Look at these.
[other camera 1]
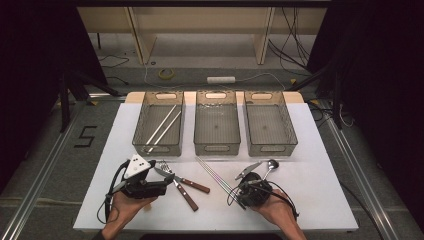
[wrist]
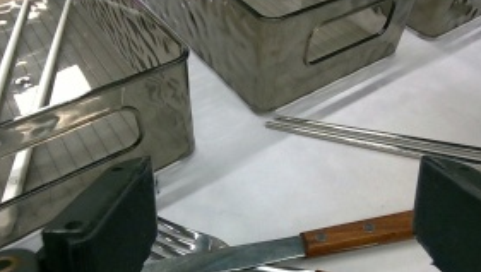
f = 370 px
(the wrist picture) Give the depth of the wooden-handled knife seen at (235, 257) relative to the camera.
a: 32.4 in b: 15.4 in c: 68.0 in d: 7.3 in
d
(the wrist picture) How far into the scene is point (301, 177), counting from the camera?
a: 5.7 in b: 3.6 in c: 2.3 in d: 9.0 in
d
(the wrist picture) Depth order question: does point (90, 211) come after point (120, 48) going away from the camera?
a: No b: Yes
a
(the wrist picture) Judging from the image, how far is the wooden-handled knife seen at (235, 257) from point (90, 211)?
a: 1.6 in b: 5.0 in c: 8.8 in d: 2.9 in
b
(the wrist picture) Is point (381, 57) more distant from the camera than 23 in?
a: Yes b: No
b
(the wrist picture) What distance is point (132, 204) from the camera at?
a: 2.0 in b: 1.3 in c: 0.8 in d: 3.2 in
d
